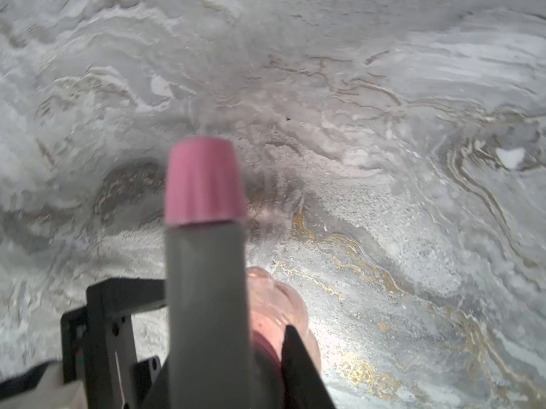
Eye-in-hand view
Question: Using depth, how far is the spot at (539,385) from the spot at (430,175)? Reply in plain English.
Answer: approx 0.198 m

Question: Estimate how far from the lens the spot at (430,175) is. Reply in plain English.
Answer: About 0.290 m from the camera.

Question: Guess how far the spot at (539,385) is from the lens. Reply in plain English.
Answer: 0.295 m from the camera.

Question: Distance of the spot at (378,260) from the lens? Reply in plain English.
Answer: The camera is 0.302 m from the spot at (378,260).

Question: distance from camera to the spot at (360,165)? Reply in plain English.
Answer: Roughly 0.297 m.

